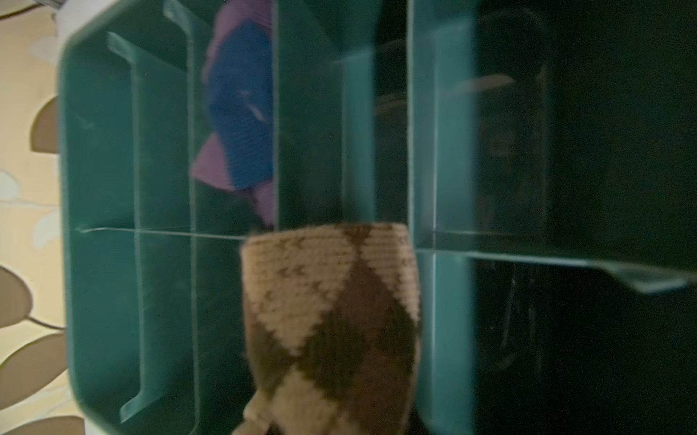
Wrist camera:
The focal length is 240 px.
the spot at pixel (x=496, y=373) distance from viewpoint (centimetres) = 13.2
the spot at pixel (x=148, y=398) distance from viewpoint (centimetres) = 16.3
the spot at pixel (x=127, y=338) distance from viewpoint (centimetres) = 19.7
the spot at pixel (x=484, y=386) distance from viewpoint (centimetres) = 13.4
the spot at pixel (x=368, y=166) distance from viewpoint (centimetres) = 15.5
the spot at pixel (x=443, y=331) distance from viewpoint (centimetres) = 14.2
